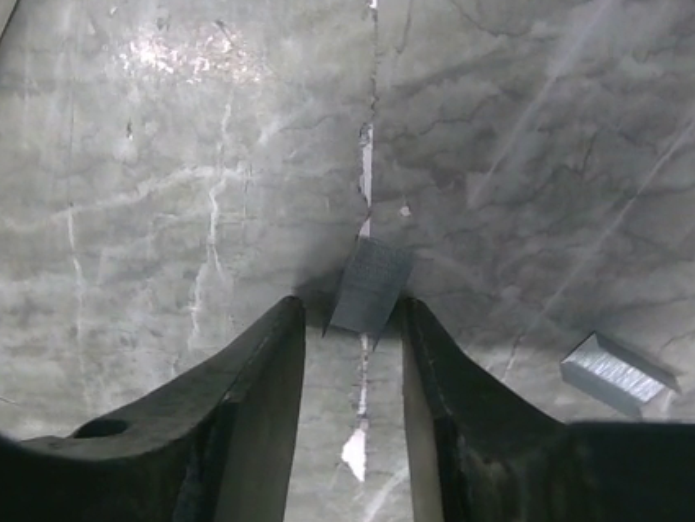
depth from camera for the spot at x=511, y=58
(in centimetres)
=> 11.5 centimetres
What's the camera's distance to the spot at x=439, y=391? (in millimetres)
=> 89 millimetres
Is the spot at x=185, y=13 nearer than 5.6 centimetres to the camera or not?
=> no
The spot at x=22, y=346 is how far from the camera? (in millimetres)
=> 170 millimetres
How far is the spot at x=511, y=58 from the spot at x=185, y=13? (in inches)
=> 2.4 inches
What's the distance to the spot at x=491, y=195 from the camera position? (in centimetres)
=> 13.1 centimetres
